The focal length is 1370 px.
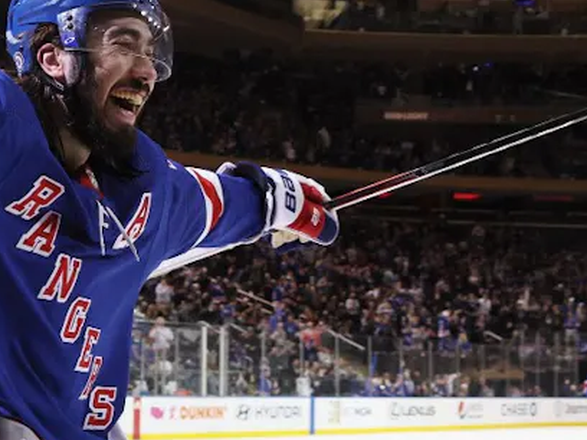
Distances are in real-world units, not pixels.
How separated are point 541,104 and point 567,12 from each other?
3.03 meters

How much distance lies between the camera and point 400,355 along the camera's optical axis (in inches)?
875

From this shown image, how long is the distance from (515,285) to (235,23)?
895cm

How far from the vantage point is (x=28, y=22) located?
2.33 meters

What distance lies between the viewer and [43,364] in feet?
7.07

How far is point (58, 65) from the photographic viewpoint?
2.25m

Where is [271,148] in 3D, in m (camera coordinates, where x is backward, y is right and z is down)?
(-31.98, -0.52, -1.66)

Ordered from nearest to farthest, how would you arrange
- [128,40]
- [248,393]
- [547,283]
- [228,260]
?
[128,40]
[248,393]
[228,260]
[547,283]

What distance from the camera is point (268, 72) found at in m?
33.8

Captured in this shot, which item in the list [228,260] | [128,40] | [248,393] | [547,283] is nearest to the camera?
[128,40]

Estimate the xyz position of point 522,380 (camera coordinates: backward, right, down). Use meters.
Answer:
(-24.32, 3.99, 2.79)

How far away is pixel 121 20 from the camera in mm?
2327

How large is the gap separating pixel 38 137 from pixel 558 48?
33.5m

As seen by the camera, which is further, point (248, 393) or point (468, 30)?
point (468, 30)

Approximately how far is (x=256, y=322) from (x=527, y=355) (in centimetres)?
478

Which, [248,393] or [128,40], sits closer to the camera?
[128,40]

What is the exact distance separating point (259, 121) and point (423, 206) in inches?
239

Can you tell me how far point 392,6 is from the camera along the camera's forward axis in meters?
34.7

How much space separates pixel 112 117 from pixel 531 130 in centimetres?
151

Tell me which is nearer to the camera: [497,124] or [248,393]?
[248,393]

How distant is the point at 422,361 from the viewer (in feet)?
74.2

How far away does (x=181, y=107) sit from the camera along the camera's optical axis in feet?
100

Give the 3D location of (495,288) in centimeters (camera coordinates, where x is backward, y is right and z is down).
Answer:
(-3192, 464, 156)
